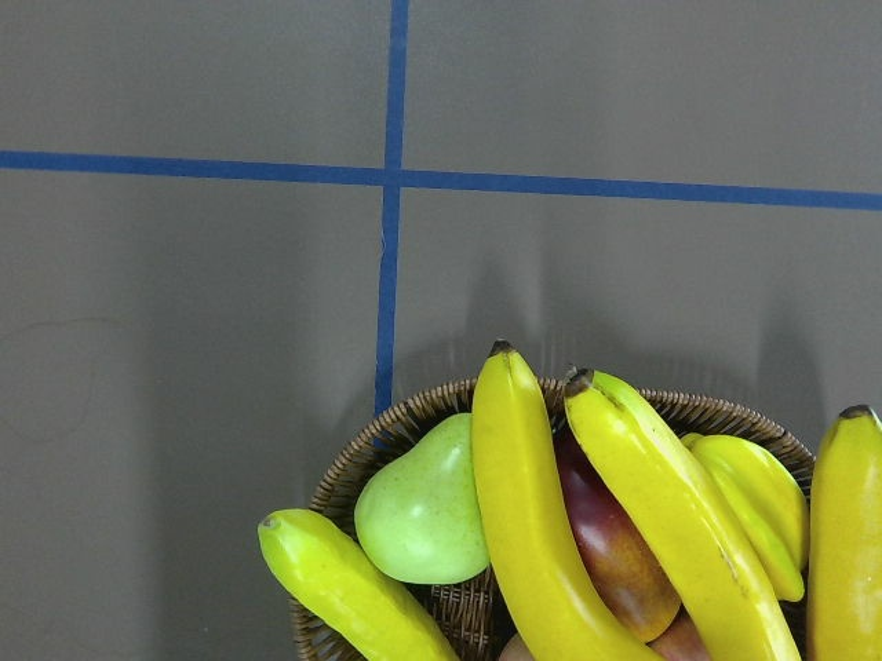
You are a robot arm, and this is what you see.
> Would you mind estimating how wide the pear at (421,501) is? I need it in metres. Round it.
0.06m
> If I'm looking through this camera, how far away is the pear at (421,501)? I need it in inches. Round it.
12in
